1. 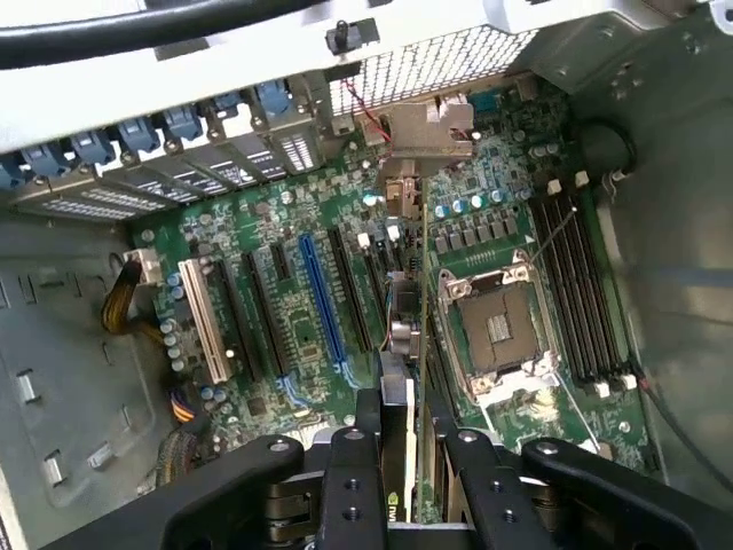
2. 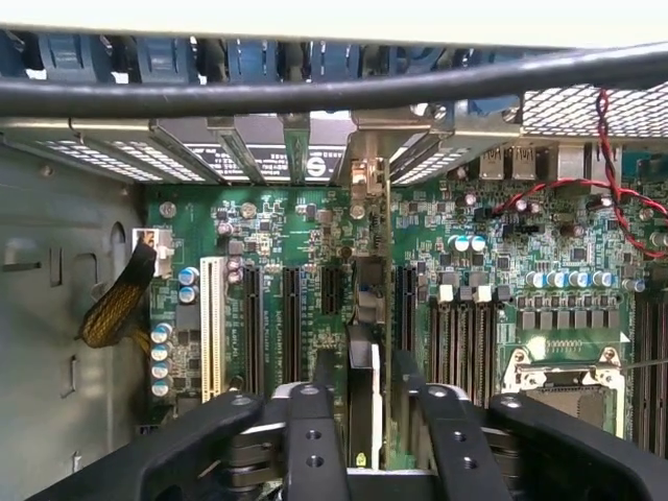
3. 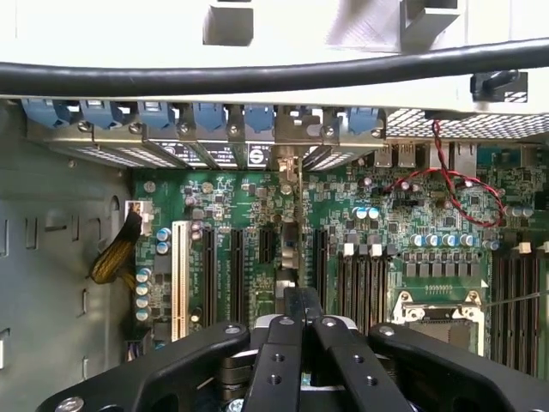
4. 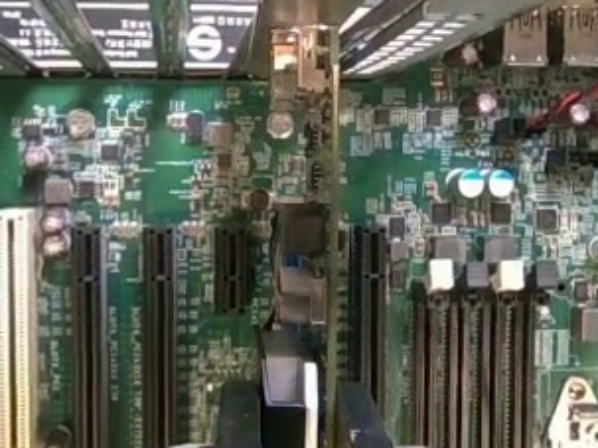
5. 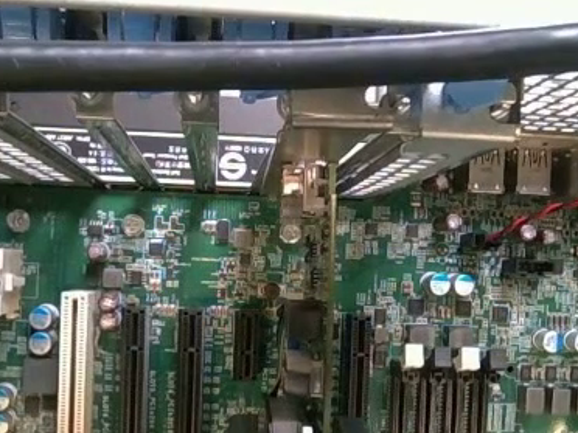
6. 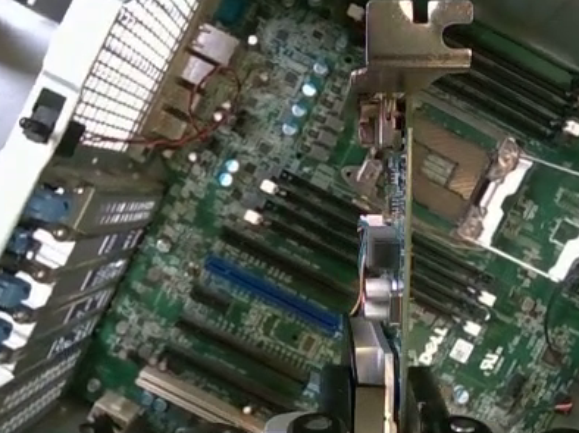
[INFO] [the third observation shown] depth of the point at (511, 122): 17.8 cm
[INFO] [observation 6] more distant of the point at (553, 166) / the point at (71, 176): the point at (553, 166)
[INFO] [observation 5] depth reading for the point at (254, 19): 8.2 cm
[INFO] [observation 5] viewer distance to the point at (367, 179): 17.4 cm
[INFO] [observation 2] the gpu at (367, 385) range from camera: 14.4 cm
